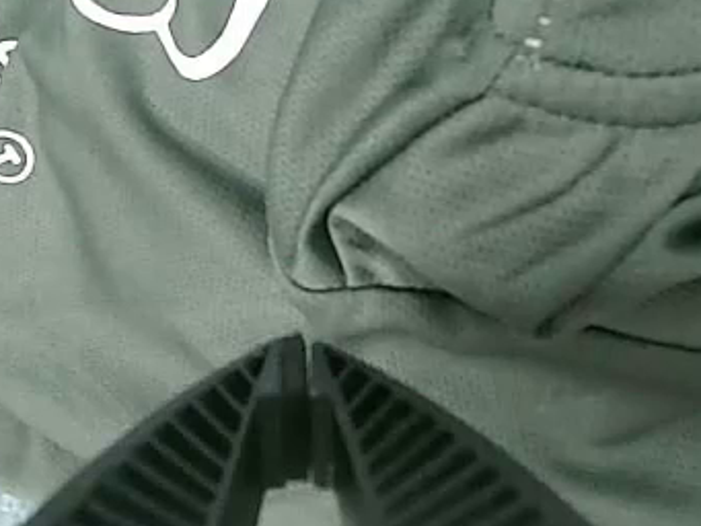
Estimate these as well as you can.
which one is more distant the dark green shirt at column 323, row 120 or the point at column 151, row 368
point at column 151, row 368

If I'm looking through this camera, how far away is the point at column 461, row 272? (Unit: inches) No need to be exact.
5

Tell me which of the point at column 424, row 377 and the point at column 395, row 461 is more distant from the lens.
point at column 424, row 377

